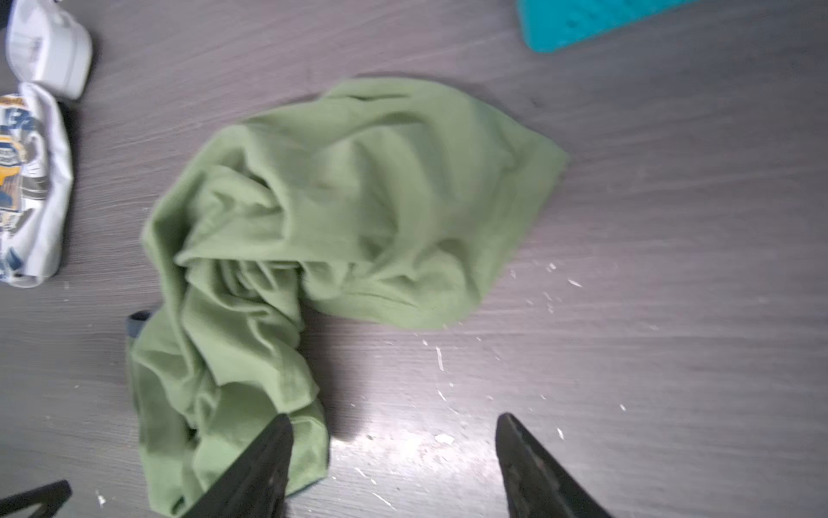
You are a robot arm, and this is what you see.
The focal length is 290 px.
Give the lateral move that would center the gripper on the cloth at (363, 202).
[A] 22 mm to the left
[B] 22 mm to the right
A
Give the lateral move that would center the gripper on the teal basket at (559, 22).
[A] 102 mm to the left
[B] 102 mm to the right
B
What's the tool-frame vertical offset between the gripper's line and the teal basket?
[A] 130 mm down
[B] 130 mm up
B
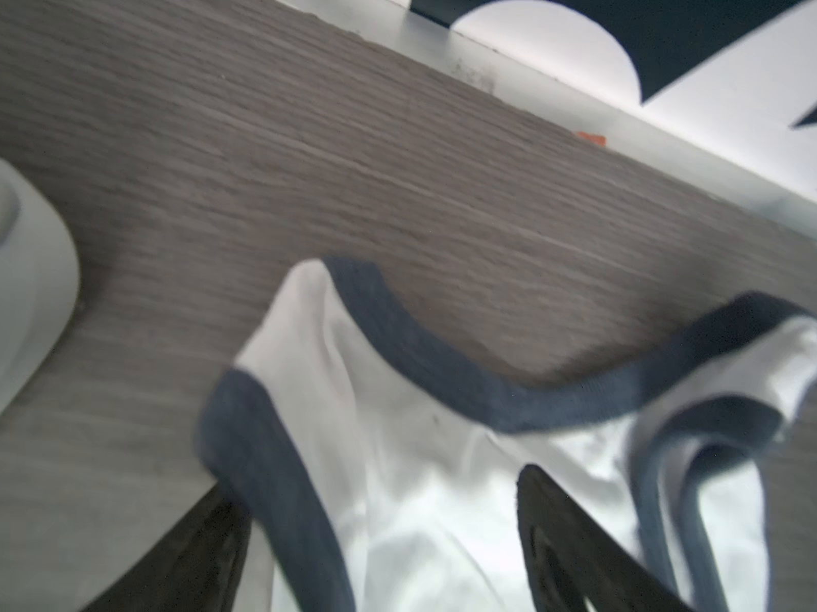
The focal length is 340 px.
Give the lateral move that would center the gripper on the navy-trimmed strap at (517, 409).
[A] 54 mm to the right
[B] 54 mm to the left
A
